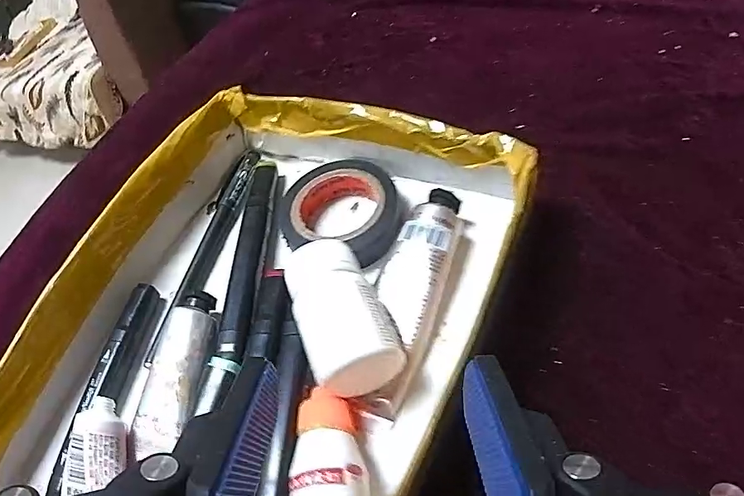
Picture a shutter sliding down over the image from the top. Which gets covered first: the black tape roll or the orange-capped glue bottle at pixel (328, 482)? Format: JSON

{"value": "the black tape roll"}

If both were the same real size, which would look bigger in the photo: the black tape roll or the orange-capped glue bottle at pixel (328, 482)? Format: JSON

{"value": "the orange-capped glue bottle"}

If both were the same real size, which would look bigger in the photo: the orange-capped glue bottle at pixel (328, 482) or the black tape roll? Format: JSON

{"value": "the orange-capped glue bottle"}

